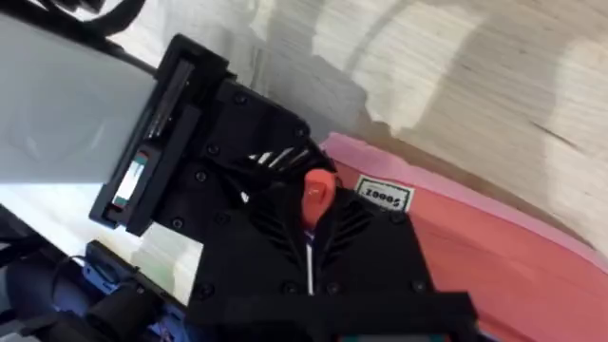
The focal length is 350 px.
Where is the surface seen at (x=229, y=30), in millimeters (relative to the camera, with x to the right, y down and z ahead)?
(-66, -113, 290)

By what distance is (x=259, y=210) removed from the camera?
0.561 ft

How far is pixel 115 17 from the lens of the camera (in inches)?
7.09

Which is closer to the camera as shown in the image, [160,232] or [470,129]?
[470,129]

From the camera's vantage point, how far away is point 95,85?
0.455 ft

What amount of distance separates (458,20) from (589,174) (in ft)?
0.431

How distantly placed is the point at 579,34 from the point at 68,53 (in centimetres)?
26.1

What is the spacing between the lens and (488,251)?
21.6 centimetres

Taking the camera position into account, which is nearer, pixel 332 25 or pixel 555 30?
pixel 555 30

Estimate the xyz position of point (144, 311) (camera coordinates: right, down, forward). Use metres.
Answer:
(-0.201, 0.179, 0.428)

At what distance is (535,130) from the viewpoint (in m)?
0.229

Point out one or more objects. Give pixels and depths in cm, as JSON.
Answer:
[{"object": "label", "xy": [385, 196], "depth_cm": 22.2}, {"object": "pouch", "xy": [494, 266], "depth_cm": 21.4}]

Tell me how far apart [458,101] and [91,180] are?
225 mm

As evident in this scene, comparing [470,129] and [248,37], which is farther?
[248,37]

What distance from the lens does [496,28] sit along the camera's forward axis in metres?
0.219

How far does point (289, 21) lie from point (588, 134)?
0.218 m

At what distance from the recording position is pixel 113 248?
1.500 ft

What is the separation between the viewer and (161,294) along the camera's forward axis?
440mm
